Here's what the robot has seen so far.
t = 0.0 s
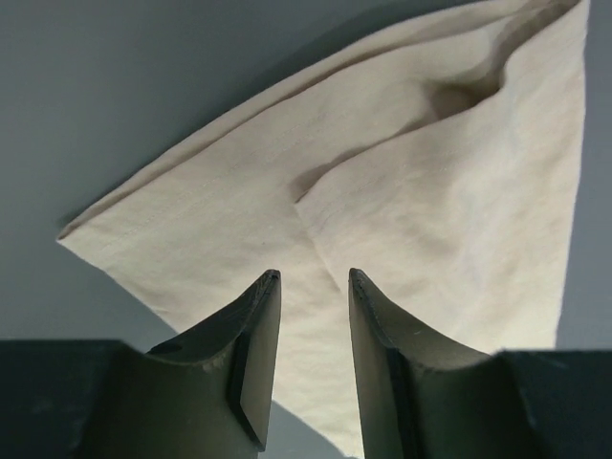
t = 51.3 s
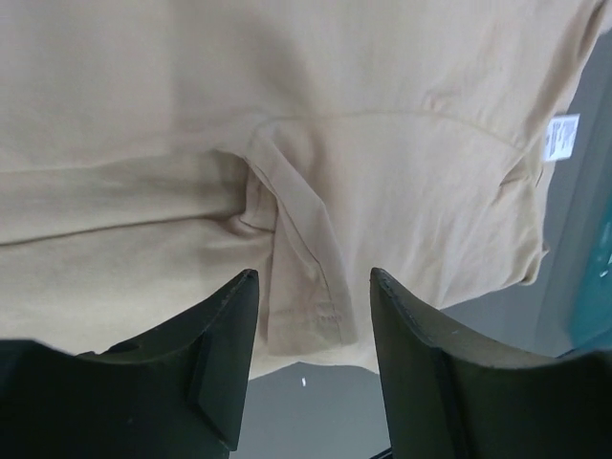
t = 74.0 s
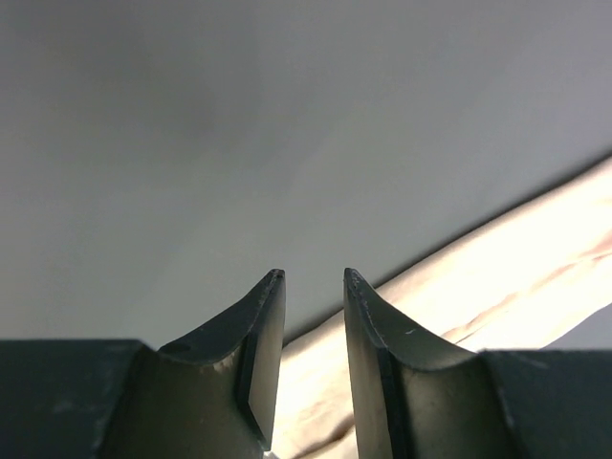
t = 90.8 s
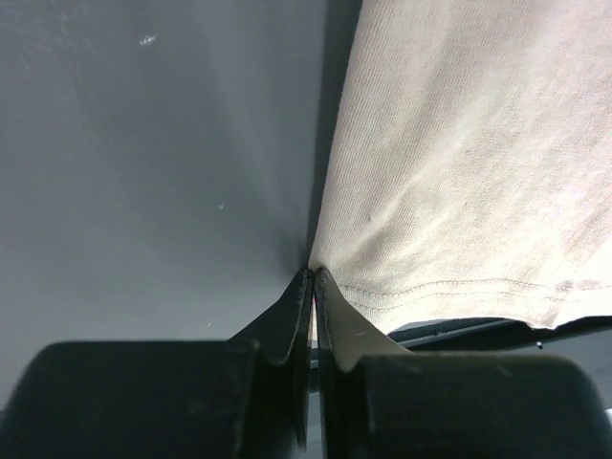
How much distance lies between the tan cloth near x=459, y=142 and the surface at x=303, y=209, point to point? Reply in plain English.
roughly 5.5 cm

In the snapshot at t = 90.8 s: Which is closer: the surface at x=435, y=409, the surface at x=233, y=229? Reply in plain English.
The surface at x=435, y=409.

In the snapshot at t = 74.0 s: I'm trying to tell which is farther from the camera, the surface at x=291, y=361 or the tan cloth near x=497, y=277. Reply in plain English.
It's the tan cloth near x=497, y=277.

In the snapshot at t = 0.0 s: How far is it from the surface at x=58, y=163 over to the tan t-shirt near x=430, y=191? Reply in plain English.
That's roughly 17.3 cm.

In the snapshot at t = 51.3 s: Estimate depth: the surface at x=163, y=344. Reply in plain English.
7.5 cm.

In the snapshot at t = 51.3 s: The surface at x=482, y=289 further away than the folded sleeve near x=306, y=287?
yes

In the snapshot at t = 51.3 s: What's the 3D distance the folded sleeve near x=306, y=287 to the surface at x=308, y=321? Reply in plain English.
Around 1.7 cm.

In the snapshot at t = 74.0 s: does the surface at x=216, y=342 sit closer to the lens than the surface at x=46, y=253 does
yes

